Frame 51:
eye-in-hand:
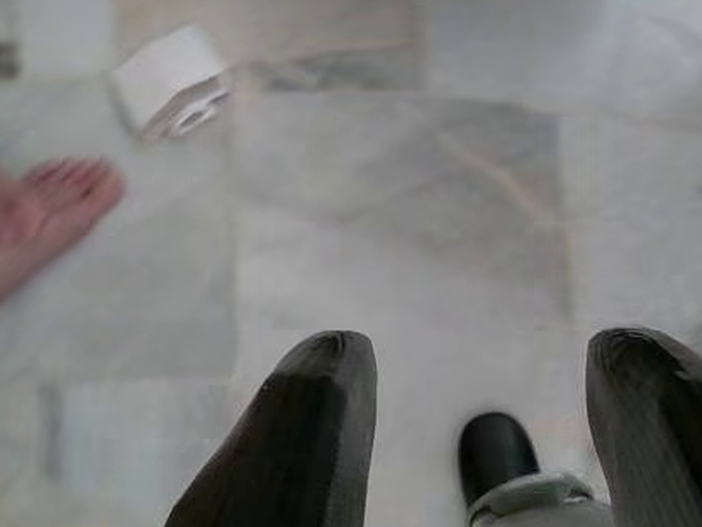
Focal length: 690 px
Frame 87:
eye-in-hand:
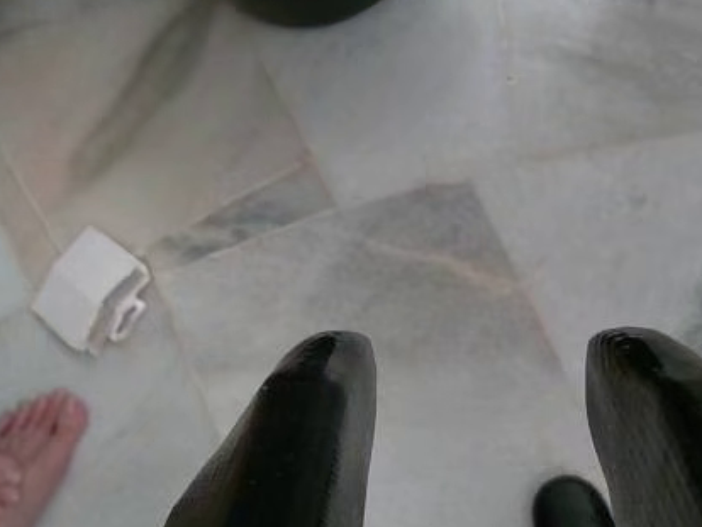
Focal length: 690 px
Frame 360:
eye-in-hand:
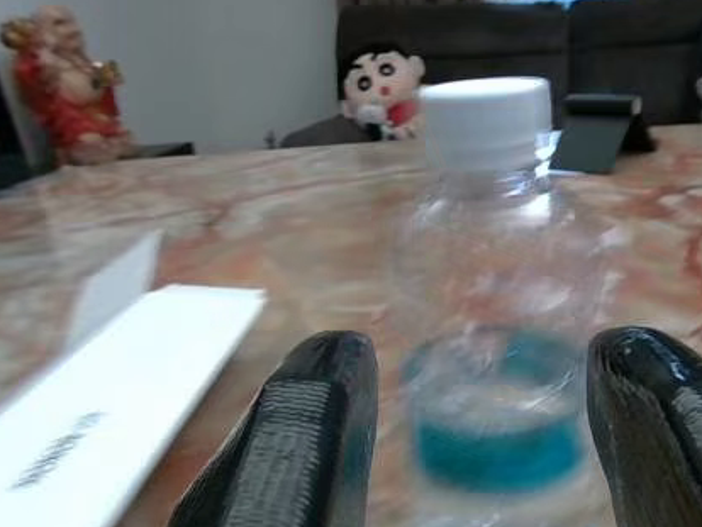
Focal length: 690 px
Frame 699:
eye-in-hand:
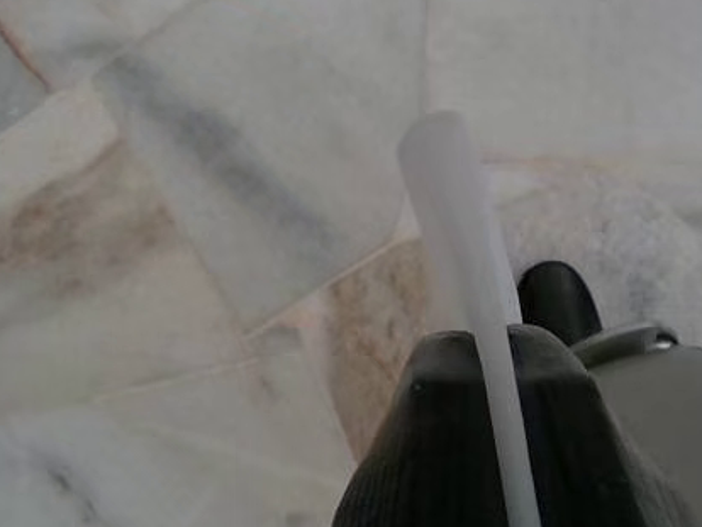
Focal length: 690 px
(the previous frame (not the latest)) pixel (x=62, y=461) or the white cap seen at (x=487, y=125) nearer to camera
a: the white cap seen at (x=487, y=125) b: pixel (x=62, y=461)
a: the white cap seen at (x=487, y=125)
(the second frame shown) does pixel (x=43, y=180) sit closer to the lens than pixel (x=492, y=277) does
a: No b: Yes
a: No
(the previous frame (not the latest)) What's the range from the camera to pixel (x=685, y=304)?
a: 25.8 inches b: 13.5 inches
b: 13.5 inches
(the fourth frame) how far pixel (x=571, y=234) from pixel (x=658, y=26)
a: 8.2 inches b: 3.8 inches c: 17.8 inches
a: 8.2 inches
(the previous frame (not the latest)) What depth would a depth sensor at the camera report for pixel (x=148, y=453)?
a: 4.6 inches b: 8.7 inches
b: 8.7 inches
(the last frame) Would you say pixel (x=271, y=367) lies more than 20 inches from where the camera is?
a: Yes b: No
a: Yes
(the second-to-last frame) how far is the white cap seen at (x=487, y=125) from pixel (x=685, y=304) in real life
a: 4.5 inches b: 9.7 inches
b: 9.7 inches
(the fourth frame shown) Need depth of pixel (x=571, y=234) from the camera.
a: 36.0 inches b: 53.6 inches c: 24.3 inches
c: 24.3 inches
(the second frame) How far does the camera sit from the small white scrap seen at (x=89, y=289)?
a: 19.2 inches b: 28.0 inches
b: 28.0 inches
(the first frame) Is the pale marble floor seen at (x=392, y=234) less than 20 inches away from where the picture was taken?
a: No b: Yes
a: No
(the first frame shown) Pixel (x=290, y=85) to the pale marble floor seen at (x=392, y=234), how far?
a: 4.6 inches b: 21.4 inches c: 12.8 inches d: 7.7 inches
d: 7.7 inches
